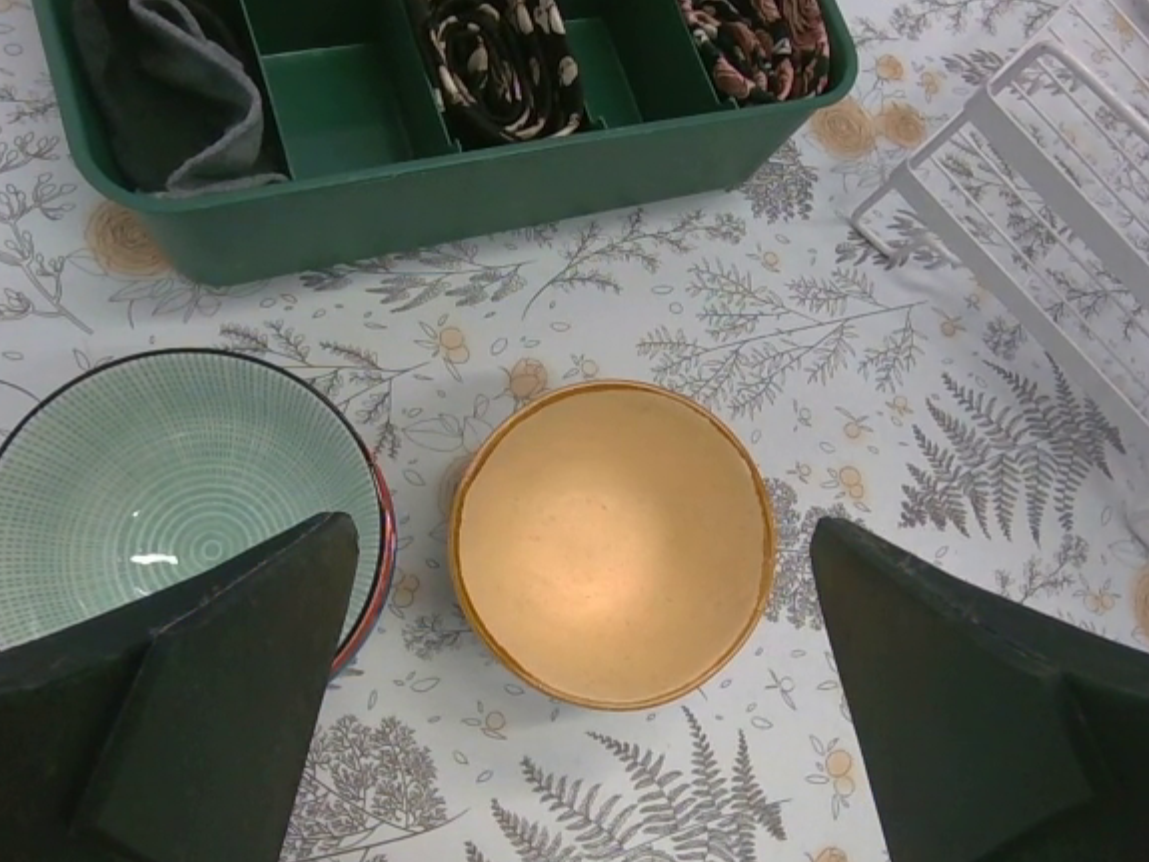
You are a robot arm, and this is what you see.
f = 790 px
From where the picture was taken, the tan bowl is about 31.9 cm away.
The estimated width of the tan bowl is 11.2 cm.
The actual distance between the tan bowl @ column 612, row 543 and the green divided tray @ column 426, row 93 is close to 19.3 cm.
